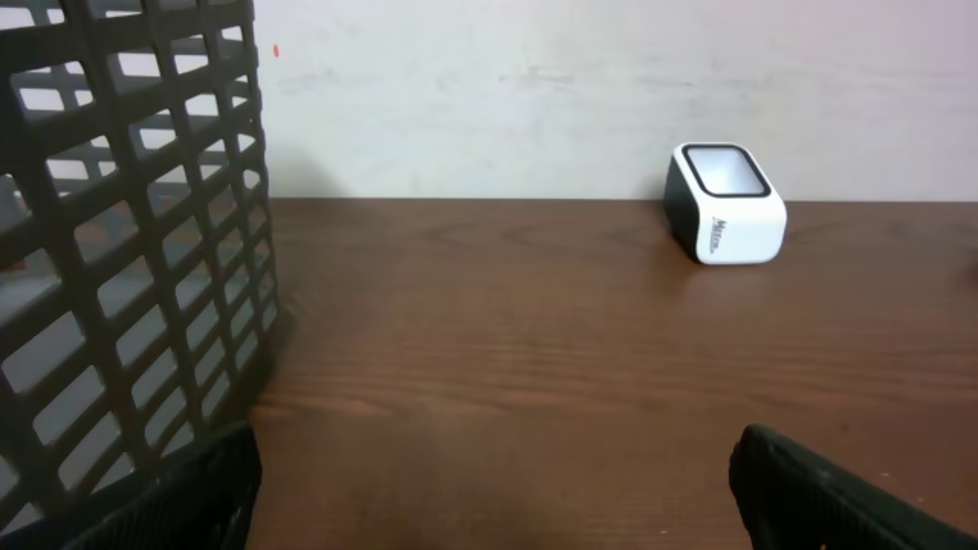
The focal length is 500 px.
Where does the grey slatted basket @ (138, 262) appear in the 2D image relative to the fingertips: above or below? In the 2D image, the grey slatted basket @ (138, 262) is above the fingertips.
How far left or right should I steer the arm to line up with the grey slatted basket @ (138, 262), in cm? Estimate: 14.2 cm left.
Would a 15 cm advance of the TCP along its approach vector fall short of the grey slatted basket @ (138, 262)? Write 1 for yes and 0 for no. 0
